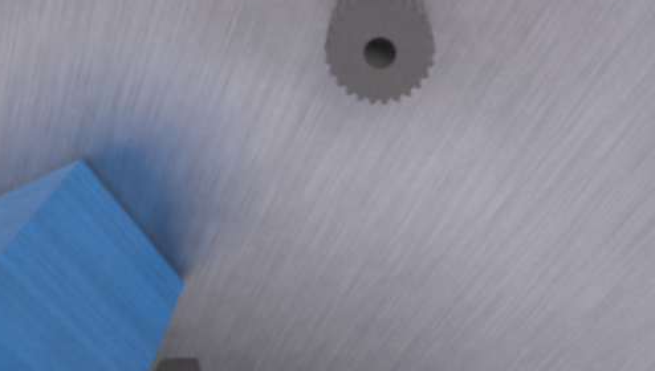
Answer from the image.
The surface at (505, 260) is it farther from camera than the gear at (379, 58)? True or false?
true
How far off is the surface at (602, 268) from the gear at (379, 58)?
roughly 5.0 inches
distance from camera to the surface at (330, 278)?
Roughly 9.4 inches.
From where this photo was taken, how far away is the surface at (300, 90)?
Around 7.8 inches.
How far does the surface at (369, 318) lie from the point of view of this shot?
The camera is 9.8 inches from the surface at (369, 318).
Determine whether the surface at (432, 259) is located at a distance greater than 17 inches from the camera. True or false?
false
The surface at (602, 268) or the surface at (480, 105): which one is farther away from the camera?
Looks like the surface at (602, 268).
